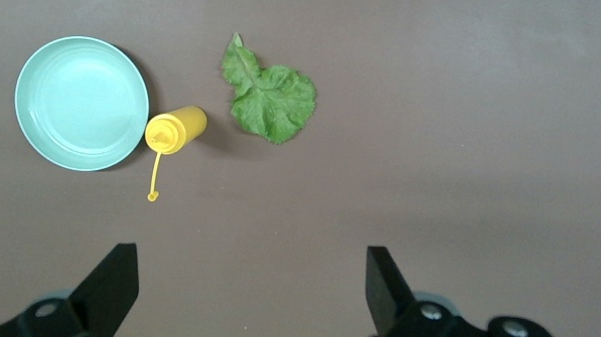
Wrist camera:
When pixel columns are numbered from the left, which object has the smaller column index, the green lettuce leaf or the yellow squeeze bottle at (174, 129)?
the yellow squeeze bottle
Which side of the yellow squeeze bottle at (174, 129), right or left, should a spoon go if it must sit between the yellow squeeze bottle at (174, 129) and the green lettuce leaf in the picture?
right
